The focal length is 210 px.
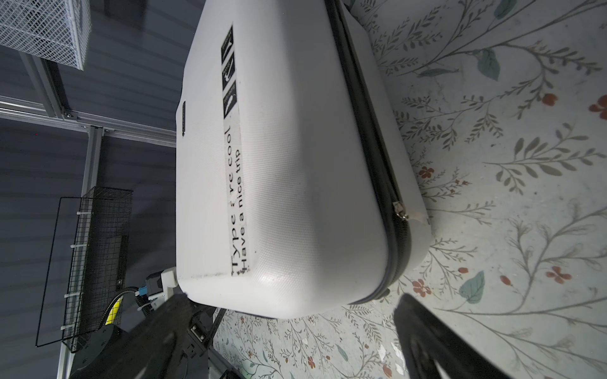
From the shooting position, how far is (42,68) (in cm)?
47.9

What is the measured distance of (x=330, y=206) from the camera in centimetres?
13.5

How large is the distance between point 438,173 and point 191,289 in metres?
0.305

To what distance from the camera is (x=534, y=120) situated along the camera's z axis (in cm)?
18.6

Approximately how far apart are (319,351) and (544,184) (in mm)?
363

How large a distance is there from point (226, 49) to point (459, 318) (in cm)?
33.7

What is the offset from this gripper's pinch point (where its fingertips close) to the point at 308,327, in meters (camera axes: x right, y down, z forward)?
(0.030, 0.194, 0.292)

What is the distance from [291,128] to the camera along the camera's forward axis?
14.0 cm

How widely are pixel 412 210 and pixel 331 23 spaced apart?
0.595 ft

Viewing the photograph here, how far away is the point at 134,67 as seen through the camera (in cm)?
53.6

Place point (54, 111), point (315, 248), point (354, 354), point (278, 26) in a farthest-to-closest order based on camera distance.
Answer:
point (54, 111) → point (354, 354) → point (278, 26) → point (315, 248)

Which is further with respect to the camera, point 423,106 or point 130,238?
point 130,238

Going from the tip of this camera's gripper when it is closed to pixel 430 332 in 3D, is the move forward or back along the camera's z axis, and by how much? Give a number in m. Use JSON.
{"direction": "back", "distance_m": 0.023}

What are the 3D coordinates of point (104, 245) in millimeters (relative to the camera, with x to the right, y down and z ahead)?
(-580, 177, 655)

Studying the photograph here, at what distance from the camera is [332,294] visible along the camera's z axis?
0.131 metres

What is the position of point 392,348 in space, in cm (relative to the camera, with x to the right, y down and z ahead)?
(12.6, 19.4, 26.7)

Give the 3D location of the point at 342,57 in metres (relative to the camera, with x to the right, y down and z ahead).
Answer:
(0.047, -0.112, 0.200)

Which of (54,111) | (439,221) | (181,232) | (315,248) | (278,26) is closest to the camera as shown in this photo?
(315,248)

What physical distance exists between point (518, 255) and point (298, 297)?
0.678ft

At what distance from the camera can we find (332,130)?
6.20 inches

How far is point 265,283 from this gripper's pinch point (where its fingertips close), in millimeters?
38

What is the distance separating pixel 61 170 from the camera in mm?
641

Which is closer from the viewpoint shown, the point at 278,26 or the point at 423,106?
the point at 278,26

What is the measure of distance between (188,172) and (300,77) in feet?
0.636

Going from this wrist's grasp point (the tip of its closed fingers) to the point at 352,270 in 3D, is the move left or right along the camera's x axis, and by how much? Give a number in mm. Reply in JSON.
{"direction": "right", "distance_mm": 40}

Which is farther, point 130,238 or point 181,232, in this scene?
point 130,238

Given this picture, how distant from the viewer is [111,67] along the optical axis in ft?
1.726
